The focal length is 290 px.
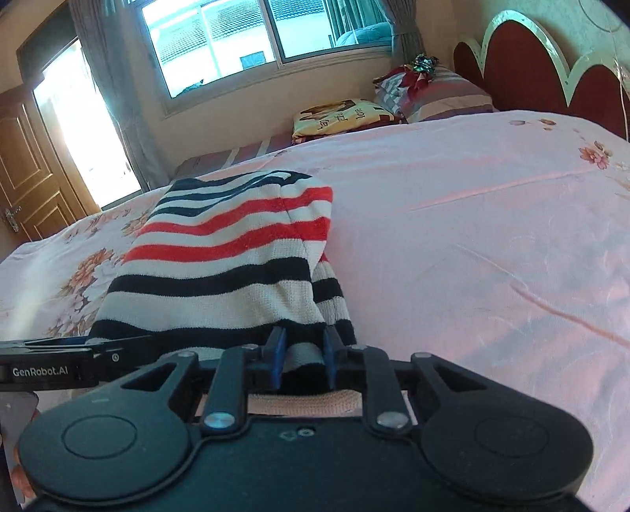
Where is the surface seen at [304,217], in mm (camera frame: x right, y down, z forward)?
(-3, -39, 221)

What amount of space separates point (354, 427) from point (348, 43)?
240.2 cm

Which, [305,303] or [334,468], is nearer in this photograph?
[334,468]

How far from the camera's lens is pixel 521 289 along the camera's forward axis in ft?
0.56

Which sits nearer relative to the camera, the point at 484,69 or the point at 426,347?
the point at 426,347

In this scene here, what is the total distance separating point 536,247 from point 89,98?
3139 millimetres

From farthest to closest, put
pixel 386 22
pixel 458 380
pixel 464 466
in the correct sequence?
pixel 386 22 → pixel 458 380 → pixel 464 466

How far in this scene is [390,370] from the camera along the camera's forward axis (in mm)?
80

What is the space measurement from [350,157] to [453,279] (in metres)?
0.27

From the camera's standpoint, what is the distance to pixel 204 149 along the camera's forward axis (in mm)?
1818

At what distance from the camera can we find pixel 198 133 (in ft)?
5.76

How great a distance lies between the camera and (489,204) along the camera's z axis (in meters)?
0.25

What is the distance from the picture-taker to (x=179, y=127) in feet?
5.63

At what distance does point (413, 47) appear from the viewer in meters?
1.35

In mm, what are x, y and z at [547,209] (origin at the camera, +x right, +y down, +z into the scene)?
(244, -60, 221)

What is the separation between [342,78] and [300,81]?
26.5cm

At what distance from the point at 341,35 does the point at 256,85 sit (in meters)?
0.93

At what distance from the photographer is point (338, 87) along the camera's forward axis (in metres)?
1.60

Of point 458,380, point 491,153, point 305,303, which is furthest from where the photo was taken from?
point 491,153

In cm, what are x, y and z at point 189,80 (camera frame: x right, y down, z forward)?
(-85.3, -134.3, 166.6)

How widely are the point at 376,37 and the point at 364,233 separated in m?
2.19

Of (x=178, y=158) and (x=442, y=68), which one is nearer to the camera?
(x=442, y=68)

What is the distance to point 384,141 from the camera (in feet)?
1.41
